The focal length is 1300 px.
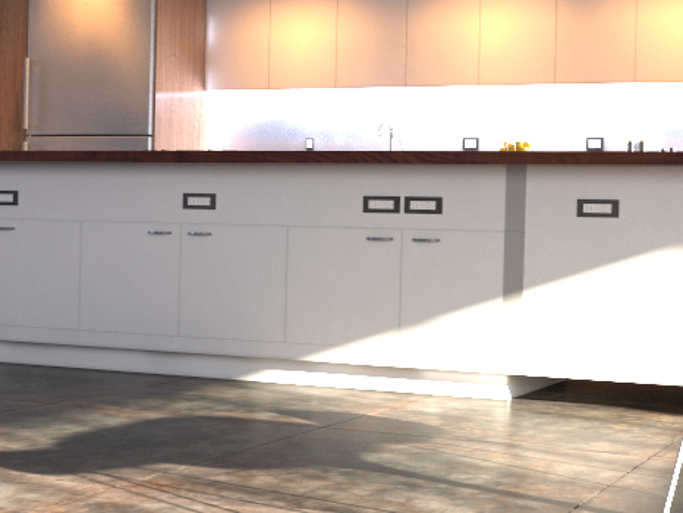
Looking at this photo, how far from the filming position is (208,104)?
8773 millimetres

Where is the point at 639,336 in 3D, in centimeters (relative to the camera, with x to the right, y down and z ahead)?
(111, 30, 474)

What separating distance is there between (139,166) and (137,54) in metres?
2.68

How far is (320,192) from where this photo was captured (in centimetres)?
533

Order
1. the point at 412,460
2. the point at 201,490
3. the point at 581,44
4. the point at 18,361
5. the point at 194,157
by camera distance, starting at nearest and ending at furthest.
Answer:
the point at 201,490, the point at 412,460, the point at 194,157, the point at 18,361, the point at 581,44

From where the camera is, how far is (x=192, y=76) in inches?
338

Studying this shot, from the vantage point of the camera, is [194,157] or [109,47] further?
[109,47]

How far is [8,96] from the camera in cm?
874

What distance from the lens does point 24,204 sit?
19.7 ft

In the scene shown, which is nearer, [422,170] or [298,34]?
[422,170]

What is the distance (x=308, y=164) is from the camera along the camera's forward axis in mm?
5352

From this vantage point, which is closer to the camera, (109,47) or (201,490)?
(201,490)

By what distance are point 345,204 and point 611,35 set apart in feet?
9.48

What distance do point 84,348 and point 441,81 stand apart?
3.06 m

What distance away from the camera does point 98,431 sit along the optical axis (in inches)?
164

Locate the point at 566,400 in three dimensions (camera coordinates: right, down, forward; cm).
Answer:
(88, 57, 503)

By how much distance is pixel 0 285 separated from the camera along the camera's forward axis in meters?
6.07

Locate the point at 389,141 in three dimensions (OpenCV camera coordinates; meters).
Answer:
(0.31, -0.74, 8.38)

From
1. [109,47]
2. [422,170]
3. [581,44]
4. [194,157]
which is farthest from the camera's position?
[109,47]

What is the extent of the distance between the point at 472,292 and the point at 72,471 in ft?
6.54

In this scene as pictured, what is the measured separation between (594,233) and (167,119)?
4168 millimetres

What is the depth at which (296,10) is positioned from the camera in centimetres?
840

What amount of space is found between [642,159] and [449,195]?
0.82 m
